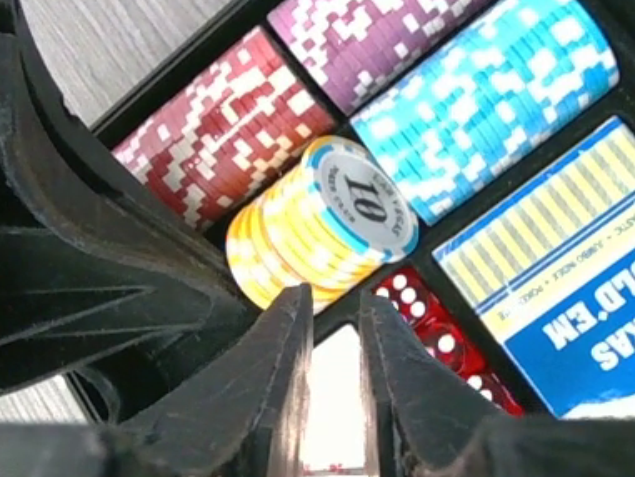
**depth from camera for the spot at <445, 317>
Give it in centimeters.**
It's roughly 21.0 centimeters from the lens.

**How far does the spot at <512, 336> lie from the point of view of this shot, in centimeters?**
About 20.1 centimeters.

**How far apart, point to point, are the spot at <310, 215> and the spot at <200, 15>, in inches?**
Straight line: 4.3 inches.

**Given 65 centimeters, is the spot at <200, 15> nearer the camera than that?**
Yes

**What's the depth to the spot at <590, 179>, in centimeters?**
19.8 centimeters or so.

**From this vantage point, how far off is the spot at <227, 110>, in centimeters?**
I'd estimate 21.2 centimeters.

